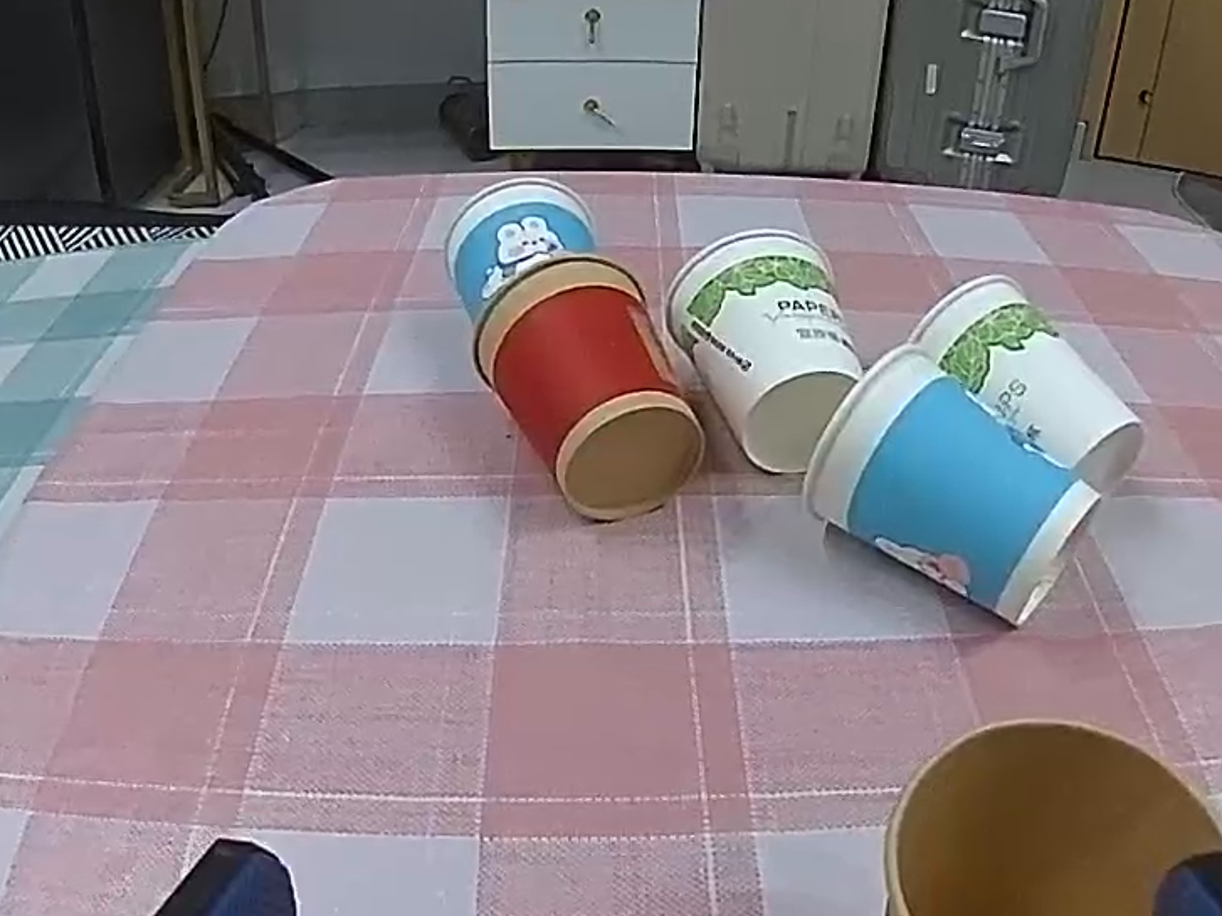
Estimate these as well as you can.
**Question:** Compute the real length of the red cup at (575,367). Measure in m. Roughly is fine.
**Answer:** I make the red cup at (575,367) about 0.11m.

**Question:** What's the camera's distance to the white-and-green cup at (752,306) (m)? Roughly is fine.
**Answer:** The depth is 0.41m.

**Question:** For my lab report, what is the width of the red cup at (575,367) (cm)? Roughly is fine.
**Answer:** Around 6cm, I'd say.

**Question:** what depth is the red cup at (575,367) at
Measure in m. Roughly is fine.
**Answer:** Somewhere near 0.37m.

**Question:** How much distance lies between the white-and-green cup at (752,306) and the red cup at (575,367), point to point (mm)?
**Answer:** approx 81mm

